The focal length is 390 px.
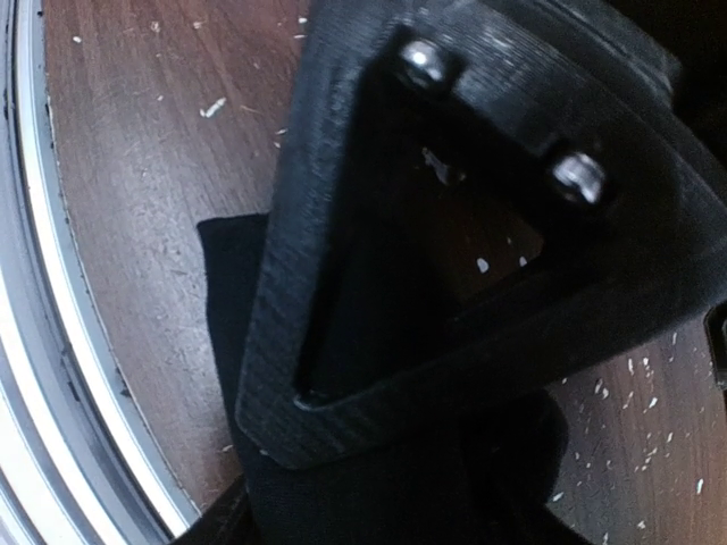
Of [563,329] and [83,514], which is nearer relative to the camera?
[563,329]

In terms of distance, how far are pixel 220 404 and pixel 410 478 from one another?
2.22 inches

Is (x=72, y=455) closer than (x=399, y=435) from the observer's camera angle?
No

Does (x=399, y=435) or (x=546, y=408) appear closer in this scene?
(x=399, y=435)

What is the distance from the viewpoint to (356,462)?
0.203 feet

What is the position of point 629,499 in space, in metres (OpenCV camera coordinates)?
(0.104, 0.092, 0.110)

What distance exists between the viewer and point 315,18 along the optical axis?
0.136ft

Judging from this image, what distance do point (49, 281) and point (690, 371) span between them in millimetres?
240

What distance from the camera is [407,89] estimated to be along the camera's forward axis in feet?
0.142

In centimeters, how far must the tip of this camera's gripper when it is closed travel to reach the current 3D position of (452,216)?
7.3

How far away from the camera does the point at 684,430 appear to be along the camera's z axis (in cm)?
11.5

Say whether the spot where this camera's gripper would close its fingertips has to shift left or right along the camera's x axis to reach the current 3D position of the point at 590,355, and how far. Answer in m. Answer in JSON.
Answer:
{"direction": "right", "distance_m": 0.025}

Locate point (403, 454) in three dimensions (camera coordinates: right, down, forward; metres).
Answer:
(0.006, 0.032, 0.062)

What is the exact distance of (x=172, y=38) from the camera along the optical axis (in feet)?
0.307

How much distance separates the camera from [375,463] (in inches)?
2.43

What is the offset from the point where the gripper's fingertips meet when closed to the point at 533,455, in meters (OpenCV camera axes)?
(0.046, -0.001, 0.004)

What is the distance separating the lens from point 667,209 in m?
0.032

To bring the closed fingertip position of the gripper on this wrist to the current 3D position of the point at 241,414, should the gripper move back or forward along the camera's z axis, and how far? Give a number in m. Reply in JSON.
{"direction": "back", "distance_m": 0.030}

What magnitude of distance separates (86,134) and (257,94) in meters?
0.054

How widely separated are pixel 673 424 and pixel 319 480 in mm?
144

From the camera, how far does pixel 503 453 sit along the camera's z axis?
0.092m

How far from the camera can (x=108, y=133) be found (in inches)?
3.56

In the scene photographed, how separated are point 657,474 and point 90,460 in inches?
8.30

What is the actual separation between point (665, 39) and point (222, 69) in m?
0.106

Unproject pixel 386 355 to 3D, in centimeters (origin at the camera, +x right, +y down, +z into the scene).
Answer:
(0.3, 1.4, 6.1)
